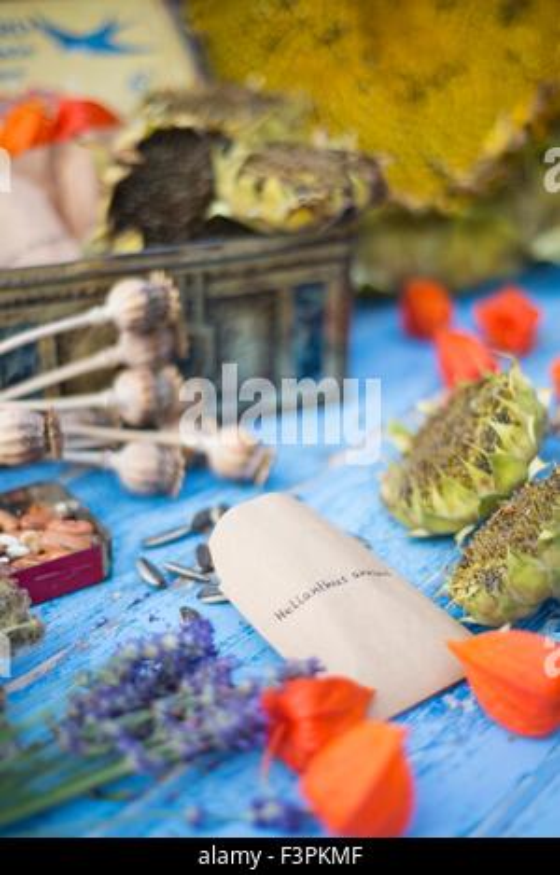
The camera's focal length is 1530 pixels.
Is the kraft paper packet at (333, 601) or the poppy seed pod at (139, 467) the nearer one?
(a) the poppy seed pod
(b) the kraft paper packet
b
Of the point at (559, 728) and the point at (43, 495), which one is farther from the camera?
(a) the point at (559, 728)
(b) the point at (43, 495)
b
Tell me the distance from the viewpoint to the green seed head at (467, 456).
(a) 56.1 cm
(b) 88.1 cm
a
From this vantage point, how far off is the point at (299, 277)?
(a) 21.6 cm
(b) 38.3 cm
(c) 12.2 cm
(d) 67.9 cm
d
